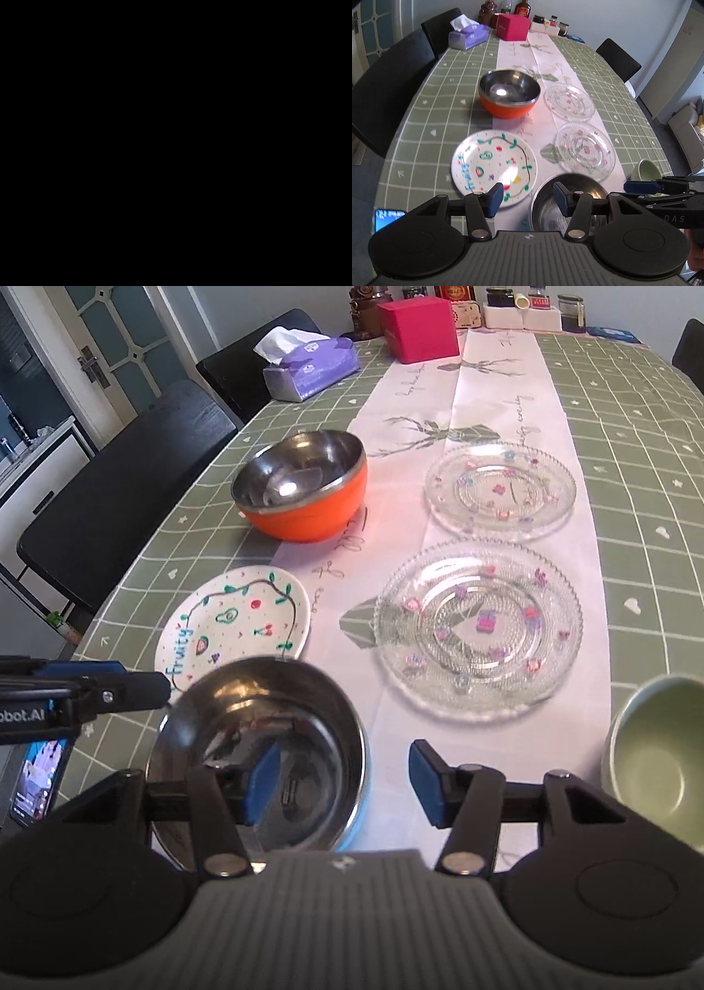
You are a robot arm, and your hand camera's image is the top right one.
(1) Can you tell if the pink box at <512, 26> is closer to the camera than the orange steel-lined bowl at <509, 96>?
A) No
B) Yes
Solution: A
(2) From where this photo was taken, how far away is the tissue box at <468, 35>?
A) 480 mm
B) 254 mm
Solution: A
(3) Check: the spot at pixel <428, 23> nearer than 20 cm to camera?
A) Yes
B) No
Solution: B
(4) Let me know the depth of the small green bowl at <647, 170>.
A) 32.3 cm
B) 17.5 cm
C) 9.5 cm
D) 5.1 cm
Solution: A
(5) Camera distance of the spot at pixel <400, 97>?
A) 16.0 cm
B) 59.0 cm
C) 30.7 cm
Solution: C
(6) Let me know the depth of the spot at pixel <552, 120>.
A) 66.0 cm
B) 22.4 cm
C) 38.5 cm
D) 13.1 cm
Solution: C
